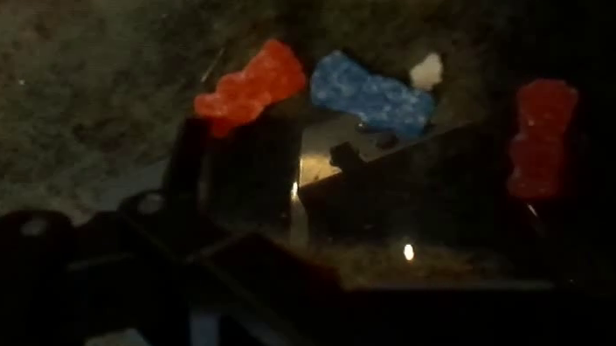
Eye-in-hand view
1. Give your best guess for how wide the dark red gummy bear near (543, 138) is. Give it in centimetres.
1.3 cm
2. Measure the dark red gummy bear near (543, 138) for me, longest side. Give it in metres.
0.032 m
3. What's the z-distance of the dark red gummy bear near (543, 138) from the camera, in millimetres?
153 mm
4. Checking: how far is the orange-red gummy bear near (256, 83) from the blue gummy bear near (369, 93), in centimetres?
2.8 cm
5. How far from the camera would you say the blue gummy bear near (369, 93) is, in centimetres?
15.6 cm
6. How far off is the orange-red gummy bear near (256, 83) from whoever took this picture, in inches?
6.1 in
